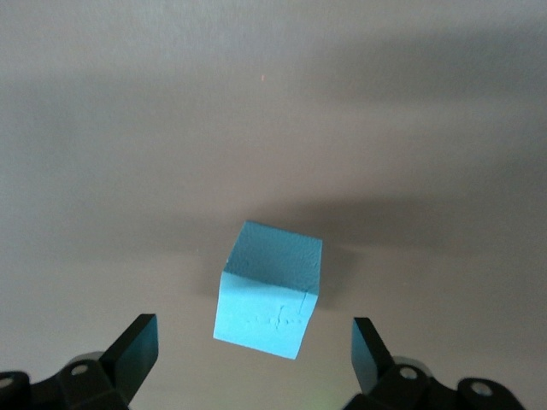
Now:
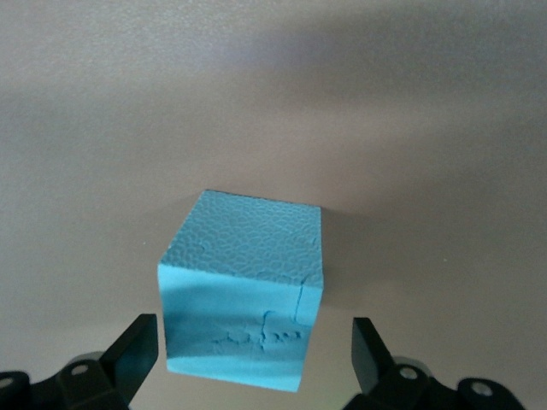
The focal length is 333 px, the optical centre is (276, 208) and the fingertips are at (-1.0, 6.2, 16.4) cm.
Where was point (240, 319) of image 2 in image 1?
[265, 309]
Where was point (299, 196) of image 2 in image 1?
[309, 232]
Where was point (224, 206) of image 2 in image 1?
[259, 234]
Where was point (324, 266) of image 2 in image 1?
[320, 281]
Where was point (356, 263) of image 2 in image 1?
[343, 280]
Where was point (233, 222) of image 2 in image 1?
[265, 246]
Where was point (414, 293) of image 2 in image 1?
[382, 304]
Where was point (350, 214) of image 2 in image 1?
[342, 248]
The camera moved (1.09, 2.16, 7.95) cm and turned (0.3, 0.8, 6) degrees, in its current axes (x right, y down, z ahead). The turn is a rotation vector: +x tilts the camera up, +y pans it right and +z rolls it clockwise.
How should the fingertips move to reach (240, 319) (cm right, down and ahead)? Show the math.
Same point in image 1: (265, 309)
Lens distortion: small
Corrected for the turn = (265, 309) rotated by (-0.3, -0.8, -6) degrees = (271, 312)
Shift in x = 271 - 240 = 31 px
Pixels from centre = 271 - 276 = -5 px
Depth = (focal length × move right - pixels from centre × move ahead) / shift = (333 × 1.09 - (-5) × 7.95) / 31 = (362.97 - (-39.75)) / 31 = 402.72 / 31 = 13.0 cm
Right of the camera = (x - centre x) × depth / focal length = (240 - 276) × 13.0 / 333 = -1.4 cm
Down from the camera = (y - centre y) × depth / focal length = (319 - 208) × 13.0 / 333 = 4.3 cm
From the fingertips = (right, down, depth) - fingertips = (-1.4, 4.3, 13.0) - (-1.0, 6.2, 16.4) = (-0.4, -1.9, -3.4) cm
Between the fingers? no
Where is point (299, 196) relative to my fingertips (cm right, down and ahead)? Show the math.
Same point in image 1: (309, 232)
Lens distortion: small
Corrected for the turn = (309, 232) rotated by (-0.3, -0.8, -6) degrees = (307, 230)
Shift in y = 230 - 196 = 34 px
Pixels from centre = 230 - 208 = 22 px
Depth = (focal length × move down - pixels from centre × move ahead) / shift = (333 × 2.16 - 22 × 7.95) / 34 = (719.28 - 174.9) / 34 = 544.38 / 34 = 16.0 cm
Right of the camera = (x - centre x) × depth / focal length = (299 - 276) × 16.0 / 333 = 1.1 cm
Down from the camera = (y - centre y) × depth / focal length = (196 - 208) × 16.0 / 333 = -0.6 cm
From the fingertips = (right, down, depth) - fingertips = (1.1, -0.6, 16.0) - (-1.0, 6.2, 16.4) = (2.1, -6.8, -0.4) cm
Between the fingers? no
